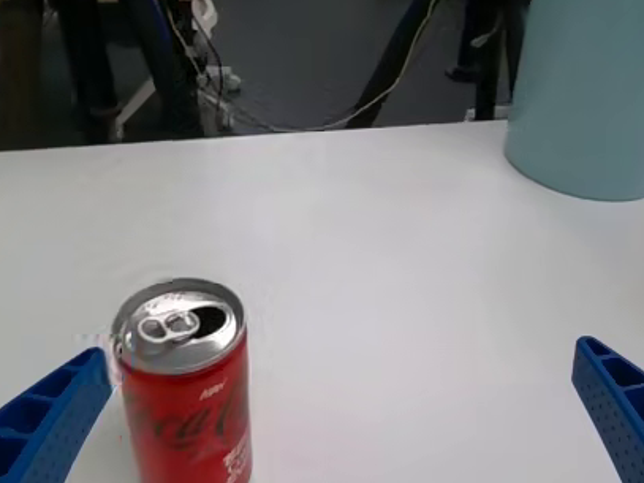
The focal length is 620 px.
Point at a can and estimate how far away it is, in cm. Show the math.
Position in the image: (184, 399)
Endpoints: (123, 403), (249, 398)
Size in the image = sqrt((249 - 123)^2 + (403 - 398)^2) = 126 px
Physical size ≈ 5.1 cm
Depth = focal length * physical size / size in the image = 620 * 5.1 / 126 = 25.1 cm
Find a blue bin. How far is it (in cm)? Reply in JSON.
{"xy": [619, 48], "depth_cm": 46.9}
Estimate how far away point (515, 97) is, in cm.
57.4
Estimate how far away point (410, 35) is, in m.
0.953
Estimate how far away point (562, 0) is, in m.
0.483
